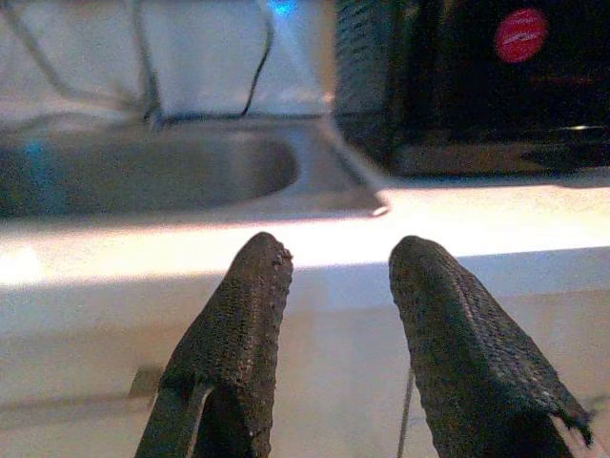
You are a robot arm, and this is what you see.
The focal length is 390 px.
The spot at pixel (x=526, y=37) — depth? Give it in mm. 356
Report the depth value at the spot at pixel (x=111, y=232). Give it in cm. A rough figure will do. 28
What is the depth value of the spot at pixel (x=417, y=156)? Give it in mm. 355
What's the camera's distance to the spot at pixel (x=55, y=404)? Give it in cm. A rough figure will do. 26
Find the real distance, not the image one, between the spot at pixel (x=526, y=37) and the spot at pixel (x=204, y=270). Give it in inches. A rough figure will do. 14
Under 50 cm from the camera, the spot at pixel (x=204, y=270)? yes
